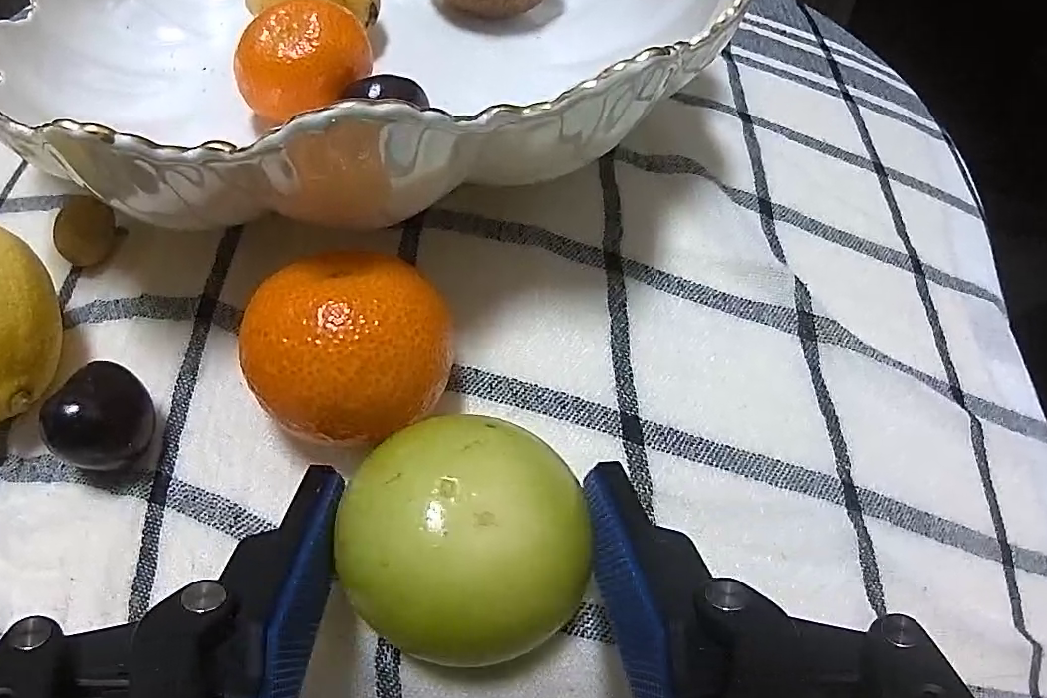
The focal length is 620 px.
Q: Which way, right or left, should the robot turn its wrist to bring the tangerine located at (345, 340) to the middle of the picture?
A: Left.
Q: To push the dark cherry located at (96, 421) toward the tangerine located at (345, 340), should I put my hand on the right or left side of the dark cherry located at (96, 421), as seen from the camera?
A: Left.
